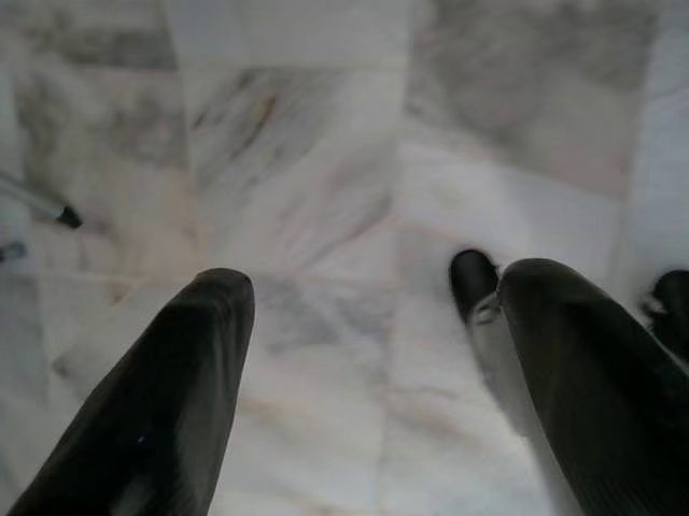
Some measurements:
Measure the straight-line distance from the spot at pixel 446,485 to the spot at pixel 216,247.
(1) 128.9 cm (2) 80.2 cm (3) 49.9 cm
(3)
Measure the straight-line distance from the spot at pixel 207,313 to the spot at pixel 98,237.
(1) 81.9 cm (2) 130.8 cm (3) 209.1 cm
(1)
Measure the straight-line distance from the spot at pixel 488,67 to the spot at pixel 230,413.
(1) 170.2 cm (2) 36.7 cm (3) 61.2 cm (4) 102.1 cm
(3)
Does the camera see the spot at pixel 98,237 from a shorter distance than the spot at pixel 488,67?
(1) No (2) Yes
(1)
What distance separates the spot at pixel 510,310 from the camera?
(1) 9.6 cm (2) 14.6 cm (3) 4.2 cm (4) 6.4 cm
(1)
The spot at pixel 216,247 or the spot at pixel 230,413: which one is farther away from the camera?
(1) the spot at pixel 230,413 (2) the spot at pixel 216,247
(2)
how far away is the spot at pixel 207,313 from the camera in this shot
(1) 7.4 cm (2) 4.6 cm (3) 2.8 cm (4) 1.7 cm
(1)
How far does the camera sit from the spot at pixel 446,485?
(1) 99.0 cm (2) 64.4 cm (3) 152.2 cm (4) 234.0 cm
(2)
